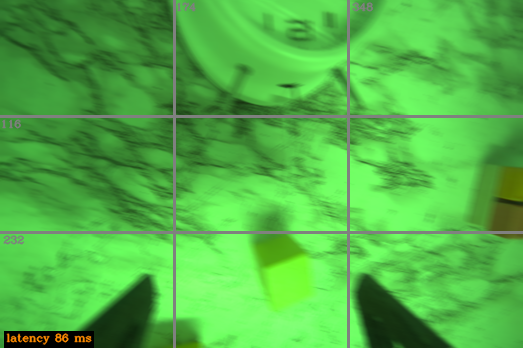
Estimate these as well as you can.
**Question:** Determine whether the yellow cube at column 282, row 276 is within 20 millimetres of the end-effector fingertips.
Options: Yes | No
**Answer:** No

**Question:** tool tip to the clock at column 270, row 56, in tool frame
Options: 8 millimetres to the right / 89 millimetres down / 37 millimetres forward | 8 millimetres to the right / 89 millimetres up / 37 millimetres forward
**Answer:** 8 millimetres to the right / 89 millimetres up / 37 millimetres forward

